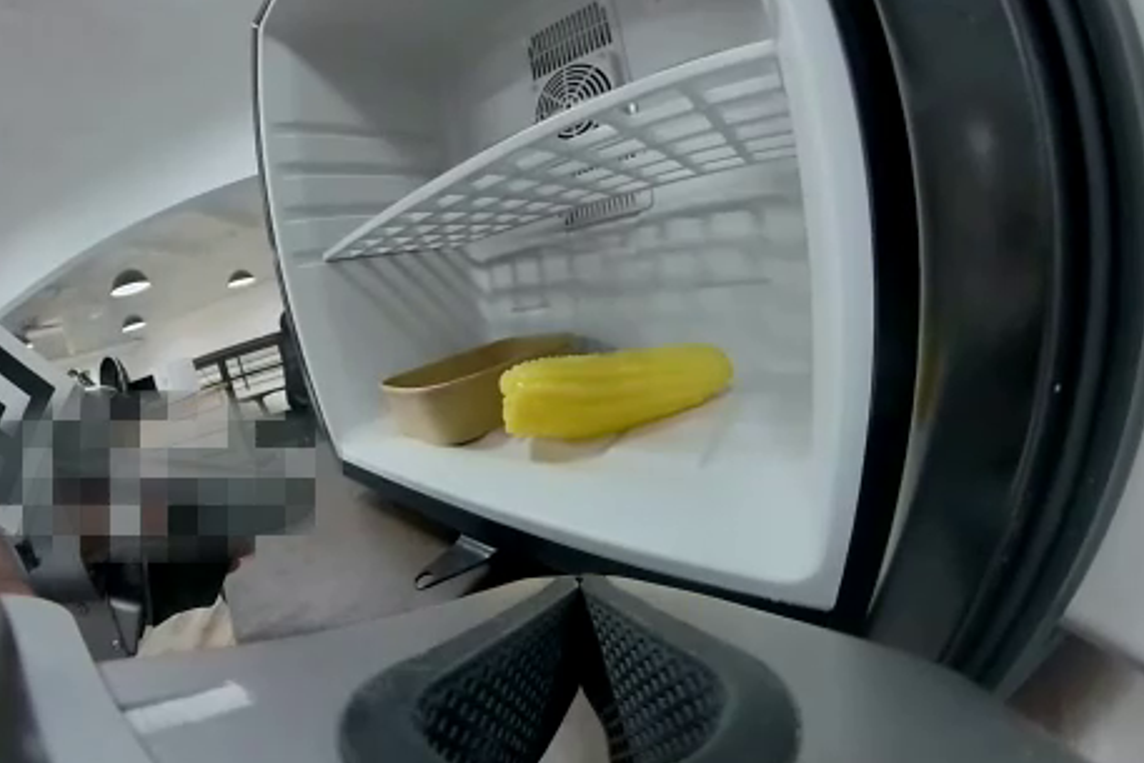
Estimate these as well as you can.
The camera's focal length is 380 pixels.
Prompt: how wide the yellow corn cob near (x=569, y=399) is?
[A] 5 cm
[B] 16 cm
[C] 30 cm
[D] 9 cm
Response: [A] 5 cm

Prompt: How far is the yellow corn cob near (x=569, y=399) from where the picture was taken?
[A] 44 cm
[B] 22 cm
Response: [B] 22 cm

